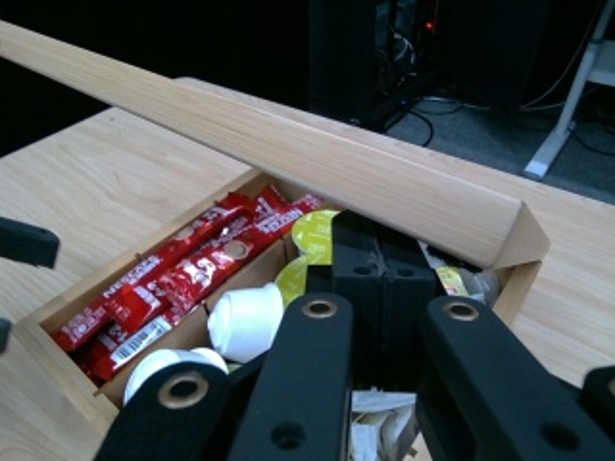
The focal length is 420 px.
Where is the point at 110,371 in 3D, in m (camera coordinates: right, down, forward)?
(-0.102, 0.073, 0.222)

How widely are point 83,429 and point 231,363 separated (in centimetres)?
12.2

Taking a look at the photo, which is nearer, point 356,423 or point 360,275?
point 360,275

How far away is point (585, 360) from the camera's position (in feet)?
0.919

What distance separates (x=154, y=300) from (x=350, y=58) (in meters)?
1.363

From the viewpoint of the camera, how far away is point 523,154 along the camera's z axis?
155.2 cm

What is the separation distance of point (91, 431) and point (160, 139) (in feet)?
1.223

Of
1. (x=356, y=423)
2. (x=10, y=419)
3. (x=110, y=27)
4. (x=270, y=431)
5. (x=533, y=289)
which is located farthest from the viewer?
(x=110, y=27)

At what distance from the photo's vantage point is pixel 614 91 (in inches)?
69.22

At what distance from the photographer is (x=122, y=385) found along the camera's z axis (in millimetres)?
222

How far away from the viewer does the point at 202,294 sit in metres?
0.252

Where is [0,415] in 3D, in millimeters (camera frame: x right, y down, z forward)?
(-205, 125, 291)

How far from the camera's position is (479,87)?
1.651m

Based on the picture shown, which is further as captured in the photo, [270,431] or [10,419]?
[10,419]

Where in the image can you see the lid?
(243, 135)

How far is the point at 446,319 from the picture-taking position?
6.9 centimetres

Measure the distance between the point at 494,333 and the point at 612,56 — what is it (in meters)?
1.761

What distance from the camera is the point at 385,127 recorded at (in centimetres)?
174.6
